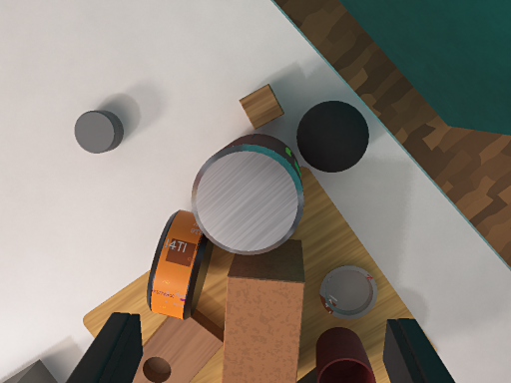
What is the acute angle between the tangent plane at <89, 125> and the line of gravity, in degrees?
90 deg.
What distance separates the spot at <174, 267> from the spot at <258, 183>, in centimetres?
9.7 cm.
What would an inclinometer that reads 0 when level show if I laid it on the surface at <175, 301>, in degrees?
21 deg.
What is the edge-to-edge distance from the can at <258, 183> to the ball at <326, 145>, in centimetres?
0.6 cm.
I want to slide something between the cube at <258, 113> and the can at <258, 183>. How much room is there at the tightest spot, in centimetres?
0.4 cm.
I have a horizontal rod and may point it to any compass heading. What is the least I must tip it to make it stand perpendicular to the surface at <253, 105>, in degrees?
90 deg.
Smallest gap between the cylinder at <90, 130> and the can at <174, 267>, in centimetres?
7.8 cm.
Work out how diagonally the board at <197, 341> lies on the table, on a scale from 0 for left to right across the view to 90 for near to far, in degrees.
51 deg.
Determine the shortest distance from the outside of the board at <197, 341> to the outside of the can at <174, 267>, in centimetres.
1.3 cm.
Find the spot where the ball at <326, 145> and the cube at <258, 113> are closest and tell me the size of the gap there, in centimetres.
1.4 cm.
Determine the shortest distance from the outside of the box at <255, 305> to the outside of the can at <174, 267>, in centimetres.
2.2 cm.
